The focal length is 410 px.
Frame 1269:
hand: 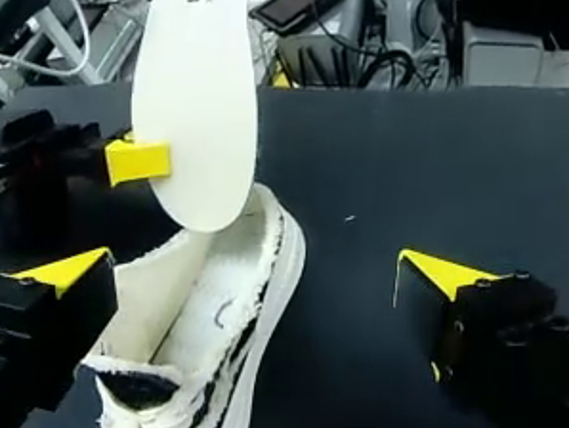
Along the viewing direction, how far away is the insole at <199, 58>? It's 9.3 inches away.
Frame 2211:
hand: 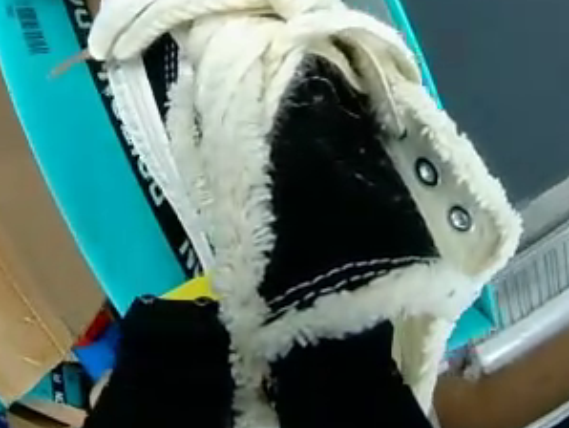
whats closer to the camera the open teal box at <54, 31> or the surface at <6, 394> Pretty sure it's the open teal box at <54, 31>.
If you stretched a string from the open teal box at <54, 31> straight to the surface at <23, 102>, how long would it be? Around 2.9 inches, point to point.
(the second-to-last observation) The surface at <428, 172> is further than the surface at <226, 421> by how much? by 2.8 inches
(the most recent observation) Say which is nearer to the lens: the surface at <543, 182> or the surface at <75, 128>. The surface at <75, 128>.
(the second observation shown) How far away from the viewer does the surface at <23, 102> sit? It's roughly 7.8 inches from the lens.
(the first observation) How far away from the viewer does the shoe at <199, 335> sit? It's 11.8 inches away.
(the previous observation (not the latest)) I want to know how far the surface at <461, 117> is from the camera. It's 12.6 inches away.
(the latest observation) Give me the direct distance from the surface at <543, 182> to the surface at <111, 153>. Straight line: 15.7 inches.
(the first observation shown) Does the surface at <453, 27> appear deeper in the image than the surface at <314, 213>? yes
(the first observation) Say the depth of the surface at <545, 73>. Roughly 43.1 inches.
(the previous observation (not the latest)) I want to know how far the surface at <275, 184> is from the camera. Close to 13.7 inches.
